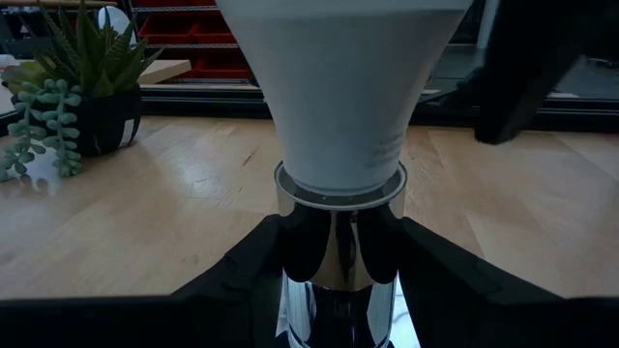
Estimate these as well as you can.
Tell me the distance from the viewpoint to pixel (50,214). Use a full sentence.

In this image, the depth of pixel (50,214) is roughly 21.1 cm.

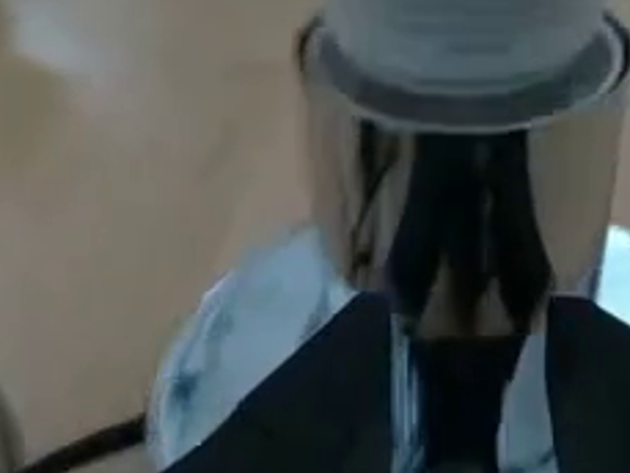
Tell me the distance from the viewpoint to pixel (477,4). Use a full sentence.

In this image, the depth of pixel (477,4) is roughly 7.6 cm.

